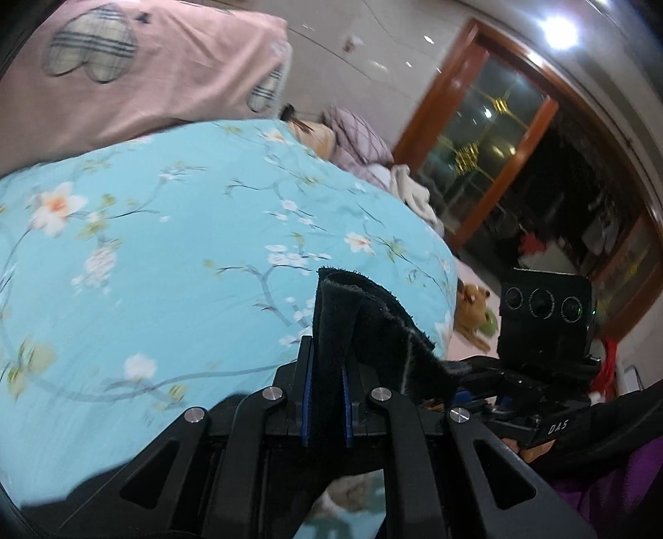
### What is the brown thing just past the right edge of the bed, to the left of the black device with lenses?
It is a brown stuffed toy.

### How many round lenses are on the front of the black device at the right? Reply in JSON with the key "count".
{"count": 3}

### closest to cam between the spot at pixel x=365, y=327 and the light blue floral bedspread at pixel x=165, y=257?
It's the spot at pixel x=365, y=327.

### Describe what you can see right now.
My black gripper is holding a piece of dark cloth over a bed with a light blue floral cover, with wood-framed glass doors in the background.

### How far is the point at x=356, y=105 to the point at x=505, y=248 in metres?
My estimate is 2.66 metres.

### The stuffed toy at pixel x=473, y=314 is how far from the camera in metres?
It's 1.04 metres away.

